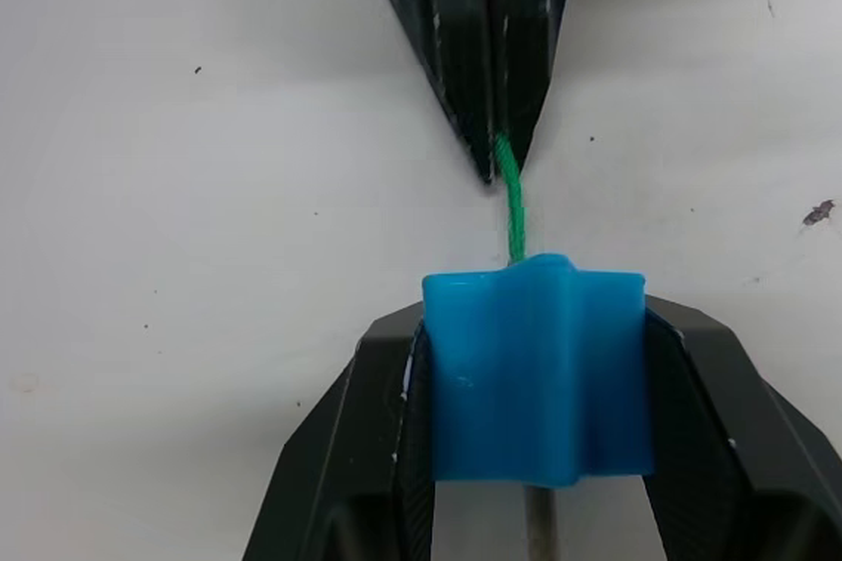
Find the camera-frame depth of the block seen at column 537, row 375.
7.6 centimeters.
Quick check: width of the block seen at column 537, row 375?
2.9 centimeters.
